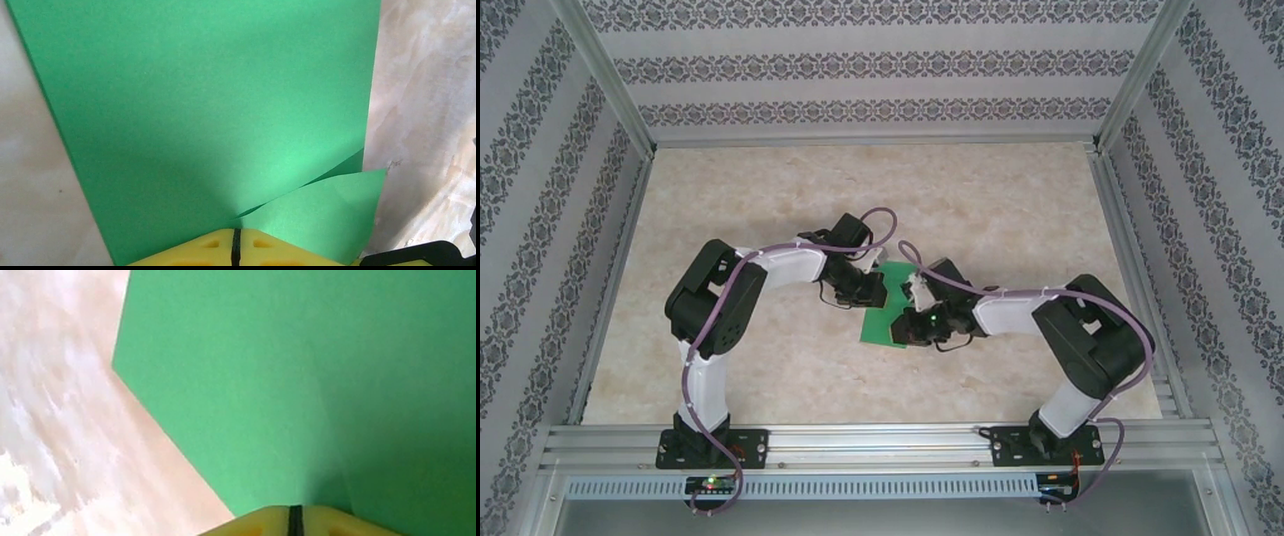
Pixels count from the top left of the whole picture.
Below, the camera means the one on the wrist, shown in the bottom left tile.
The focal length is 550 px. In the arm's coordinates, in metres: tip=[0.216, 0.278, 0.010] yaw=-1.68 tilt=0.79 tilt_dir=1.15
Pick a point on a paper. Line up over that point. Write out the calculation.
Paper: at (463, 308)
Going straight down, the gripper lands at: (308, 528)
Error right in the image ≈ 0.025 m
Error up in the image ≈ 0.043 m
Image right, in the arm's axes = (cos(yaw), sin(yaw)) = (cos(-1.68), sin(-1.68)) = (-0.109, -0.994)
Image up, in the arm's axes = (-sin(yaw), cos(yaw)) = (0.994, -0.109)
Move = error right × image right + error up × image up = 0.025 × (-0.109, -0.994) + 0.043 × (0.994, -0.109) = (0.040, -0.030) m
New position = tip + move = (0.216, 0.278) + (0.040, -0.030) = (0.256, 0.248) m
Distance to move = √(0.040² + (-0.030)²) = 0.050 m
Lined up before moving (within 0.02 m)? 0.050 ≥ 0.02, so no
